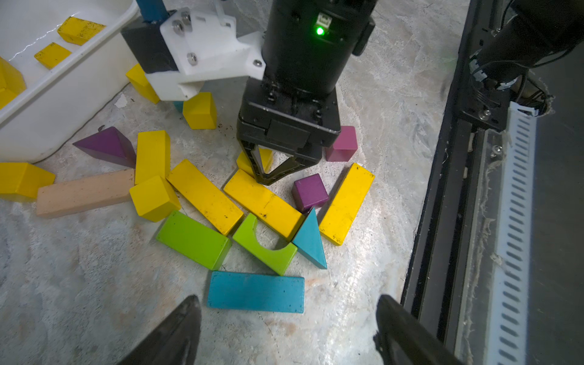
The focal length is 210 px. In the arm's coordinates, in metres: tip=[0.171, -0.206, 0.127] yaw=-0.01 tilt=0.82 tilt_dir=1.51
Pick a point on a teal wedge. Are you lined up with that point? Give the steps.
Teal wedge: at (311, 242)
Spot straight below the gripper: (282, 284)
Gap right in the image ≈ 0.028 m
Gap up in the image ≈ 0.035 m
Image right, in the arm's axes = (cos(yaw), sin(yaw)) = (cos(-0.01), sin(-0.01)) = (1.000, -0.010)
Image up, in the arm's axes = (-sin(yaw), cos(yaw)) = (0.010, 1.000)
Move = gap right × image right + gap up × image up = 0.028 × (1.000, -0.010) + 0.035 × (0.010, 1.000) = (0.028, 0.035) m
New position = tip + move = (0.171, -0.206) + (0.028, 0.035) = (0.199, -0.171) m
Distance to move = √(0.028² + 0.035²) = 0.045 m
Lined up (within 0.02 m)? 0.045 ≥ 0.02, so no
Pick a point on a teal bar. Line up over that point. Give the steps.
Teal bar: at (256, 291)
Spot straight below the gripper: (282, 284)
Gap right in the image ≈ -0.024 m
Gap up in the image ≈ -0.005 m
Image right, in the arm's axes = (cos(yaw), sin(yaw)) = (cos(-0.01), sin(-0.01)) = (1.000, -0.010)
Image up, in the arm's axes = (-sin(yaw), cos(yaw)) = (0.010, 1.000)
Move = gap right × image right + gap up × image up = -0.024 × (1.000, -0.010) + (-0.005) × (0.010, 1.000) = (-0.024, -0.005) m
New position = tip + move = (0.171, -0.206) + (-0.024, -0.005) = (0.147, -0.211) m
Distance to move = √((-0.024)² + (-0.005)²) = 0.025 m
Already lined up (within 0.02 m)? 0.025 ≥ 0.02, so no
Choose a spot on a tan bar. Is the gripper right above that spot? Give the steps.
Tan bar: at (84, 192)
Spot straight below the gripper: (282, 284)
Gap right in the image ≈ -0.202 m
Gap up in the image ≈ 0.083 m
Image right, in the arm's axes = (cos(yaw), sin(yaw)) = (cos(-0.01), sin(-0.01)) = (1.000, -0.010)
Image up, in the arm's axes = (-sin(yaw), cos(yaw)) = (0.010, 1.000)
Move = gap right × image right + gap up × image up = -0.202 × (1.000, -0.010) + 0.083 × (0.010, 1.000) = (-0.201, 0.085) m
New position = tip + move = (0.171, -0.206) + (-0.201, 0.085) = (-0.030, -0.121) m
Distance to move = √((-0.201)² + 0.085²) = 0.218 m
Lined up (within 0.02 m)? 0.218 ≥ 0.02, so no
